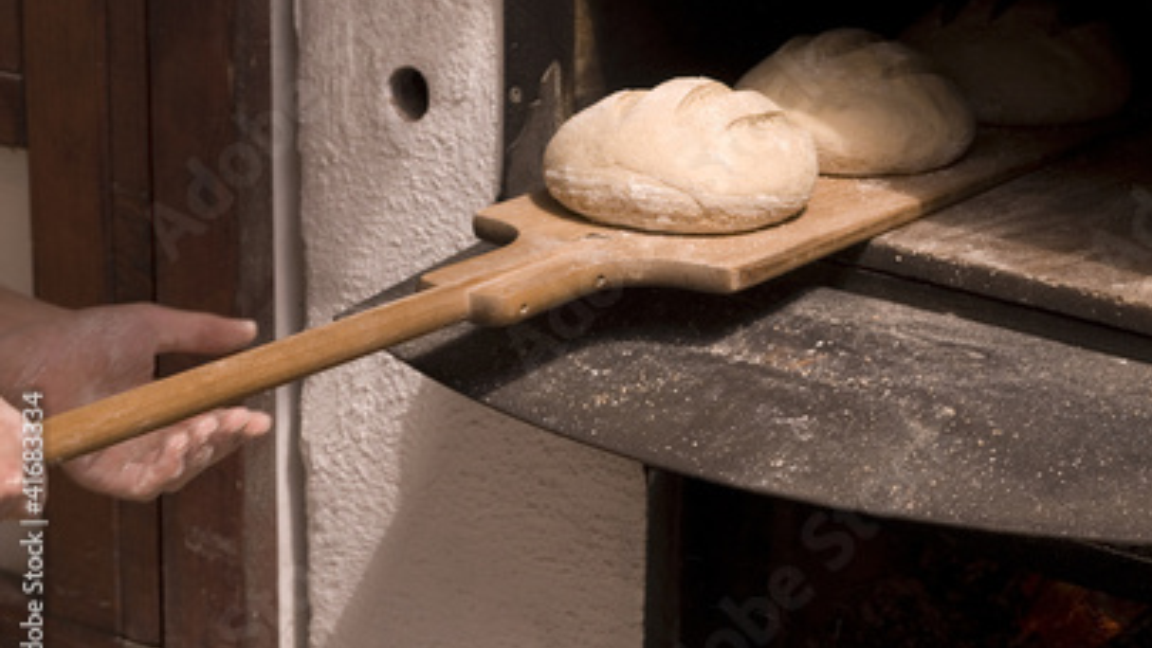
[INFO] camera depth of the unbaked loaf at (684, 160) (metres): 2.19
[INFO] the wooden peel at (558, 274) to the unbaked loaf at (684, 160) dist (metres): 0.19
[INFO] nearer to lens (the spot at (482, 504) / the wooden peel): wooden peel
